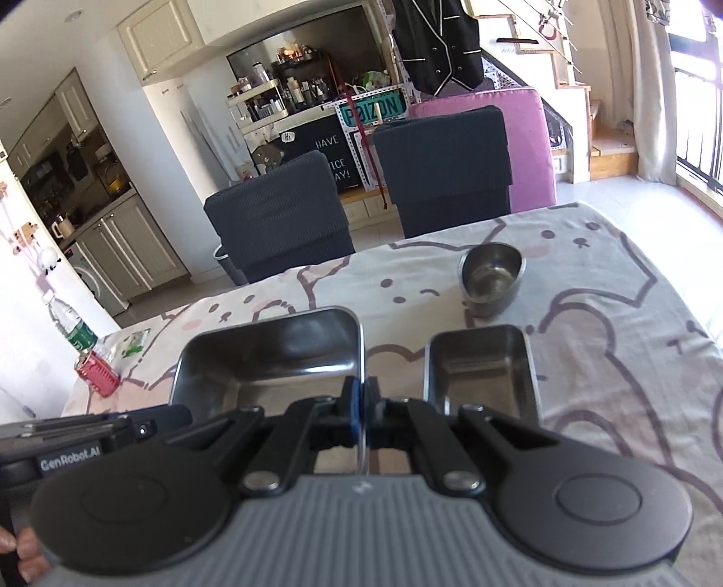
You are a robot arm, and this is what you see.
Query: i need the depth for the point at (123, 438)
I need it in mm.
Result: around 130mm
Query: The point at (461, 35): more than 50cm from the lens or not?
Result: yes
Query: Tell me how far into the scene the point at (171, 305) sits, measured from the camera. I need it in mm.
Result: around 2281mm
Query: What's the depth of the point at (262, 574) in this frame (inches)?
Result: around 1.4in
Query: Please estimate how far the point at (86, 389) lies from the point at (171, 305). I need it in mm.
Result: around 1899mm
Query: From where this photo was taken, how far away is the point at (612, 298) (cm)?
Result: around 34.9cm
